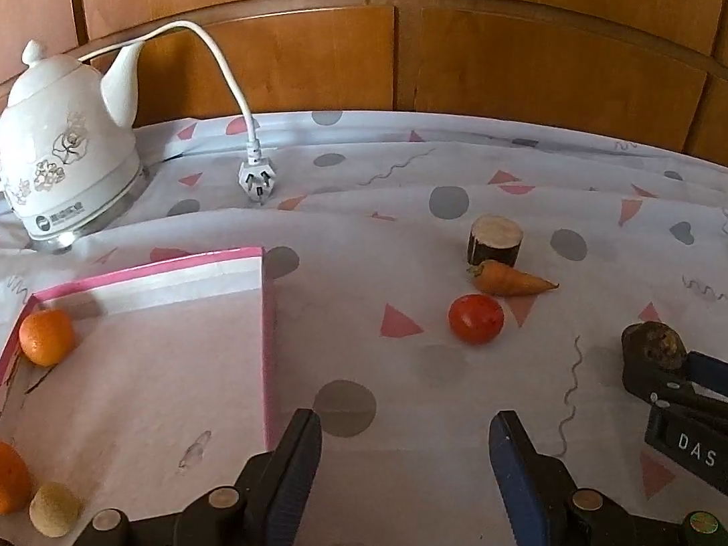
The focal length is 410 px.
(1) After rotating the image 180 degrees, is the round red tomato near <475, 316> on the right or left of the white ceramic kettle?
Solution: left
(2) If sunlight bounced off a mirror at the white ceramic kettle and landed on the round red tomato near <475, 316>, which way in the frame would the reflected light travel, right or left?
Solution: right
